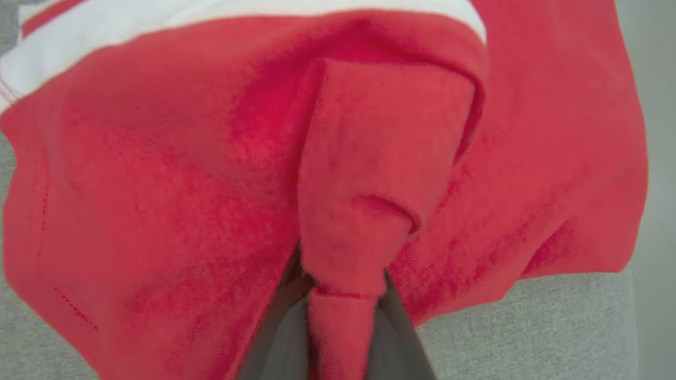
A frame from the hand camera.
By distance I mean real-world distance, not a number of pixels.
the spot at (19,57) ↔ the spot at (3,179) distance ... 6.2 centimeters
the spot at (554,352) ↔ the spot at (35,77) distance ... 24.7 centimeters
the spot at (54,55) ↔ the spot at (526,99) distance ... 17.4 centimeters
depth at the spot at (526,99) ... 15.2 centimeters
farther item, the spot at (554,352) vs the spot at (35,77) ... the spot at (554,352)
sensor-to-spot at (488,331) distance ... 17.2 centimeters
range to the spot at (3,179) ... 14.0 centimeters
